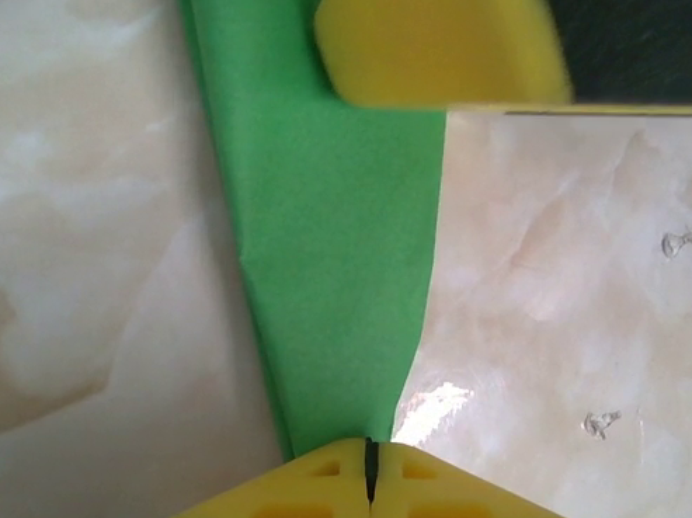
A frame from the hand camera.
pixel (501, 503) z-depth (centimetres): 6.9
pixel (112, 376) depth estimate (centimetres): 8.1
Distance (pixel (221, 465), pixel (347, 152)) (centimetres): 5.5
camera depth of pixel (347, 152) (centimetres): 9.4
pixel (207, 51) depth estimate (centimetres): 8.5
